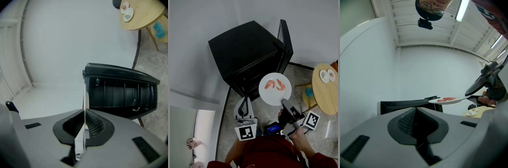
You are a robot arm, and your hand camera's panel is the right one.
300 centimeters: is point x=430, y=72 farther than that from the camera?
Nope
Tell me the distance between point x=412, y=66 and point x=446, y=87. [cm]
approx 103.7 centimeters
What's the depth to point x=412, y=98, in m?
I'd say 1.049 meters.
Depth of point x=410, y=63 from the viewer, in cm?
The camera is 130.3 centimeters from point x=410, y=63.
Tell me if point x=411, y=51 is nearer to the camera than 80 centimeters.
Nope
